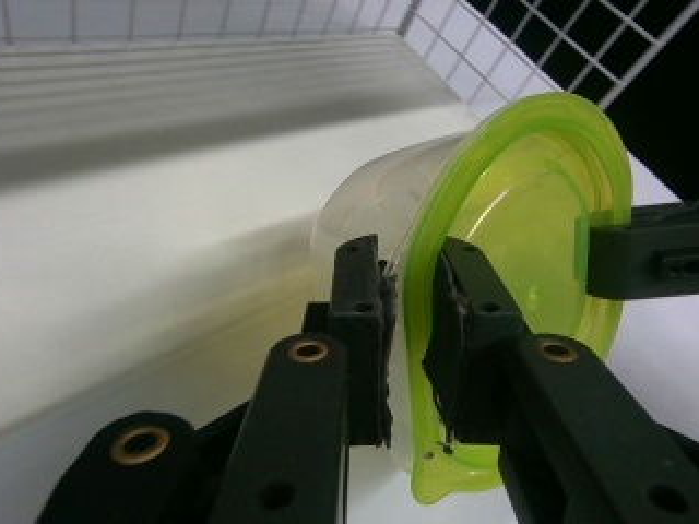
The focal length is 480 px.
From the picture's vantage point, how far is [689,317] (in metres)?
0.32

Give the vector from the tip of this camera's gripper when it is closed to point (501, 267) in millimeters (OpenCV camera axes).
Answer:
(37, -6, 40)

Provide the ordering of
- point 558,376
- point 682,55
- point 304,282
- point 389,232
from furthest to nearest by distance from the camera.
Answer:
point 682,55 → point 304,282 → point 389,232 → point 558,376

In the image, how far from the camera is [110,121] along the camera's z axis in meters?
0.20

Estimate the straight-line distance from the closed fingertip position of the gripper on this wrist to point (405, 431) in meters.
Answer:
0.03

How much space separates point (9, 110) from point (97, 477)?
0.19 m

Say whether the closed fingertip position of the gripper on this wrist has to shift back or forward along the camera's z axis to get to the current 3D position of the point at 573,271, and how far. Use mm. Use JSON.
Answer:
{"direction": "forward", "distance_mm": 44}

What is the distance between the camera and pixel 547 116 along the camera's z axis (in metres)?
0.12

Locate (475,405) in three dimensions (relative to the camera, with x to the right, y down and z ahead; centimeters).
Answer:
(2.2, 2.5, 8.2)

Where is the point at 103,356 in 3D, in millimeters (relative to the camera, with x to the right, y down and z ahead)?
(-76, 30, 148)

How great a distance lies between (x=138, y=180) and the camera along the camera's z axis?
0.624ft

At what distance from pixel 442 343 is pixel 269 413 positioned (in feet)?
0.13

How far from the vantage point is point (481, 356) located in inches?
3.09

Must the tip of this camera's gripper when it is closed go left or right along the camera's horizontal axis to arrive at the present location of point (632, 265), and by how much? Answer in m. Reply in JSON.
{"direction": "right", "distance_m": 0.069}

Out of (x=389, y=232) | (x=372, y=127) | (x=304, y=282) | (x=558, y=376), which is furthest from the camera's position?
(x=372, y=127)

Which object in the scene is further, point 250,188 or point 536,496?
point 250,188

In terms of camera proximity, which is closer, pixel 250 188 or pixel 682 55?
pixel 250 188

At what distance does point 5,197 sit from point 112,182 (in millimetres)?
35

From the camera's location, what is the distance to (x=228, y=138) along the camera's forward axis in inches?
8.81

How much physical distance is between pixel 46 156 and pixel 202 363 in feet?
0.33

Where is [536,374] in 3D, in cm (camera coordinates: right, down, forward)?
(2.6, 1.6, 6.6)

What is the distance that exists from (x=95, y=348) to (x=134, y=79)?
13.4 centimetres

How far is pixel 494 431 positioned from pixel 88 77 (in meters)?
0.22

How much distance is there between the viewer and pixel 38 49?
20.9 cm

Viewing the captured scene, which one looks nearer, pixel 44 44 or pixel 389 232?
pixel 389 232

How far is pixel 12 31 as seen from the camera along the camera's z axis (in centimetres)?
20.6

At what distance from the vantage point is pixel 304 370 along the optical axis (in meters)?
0.07
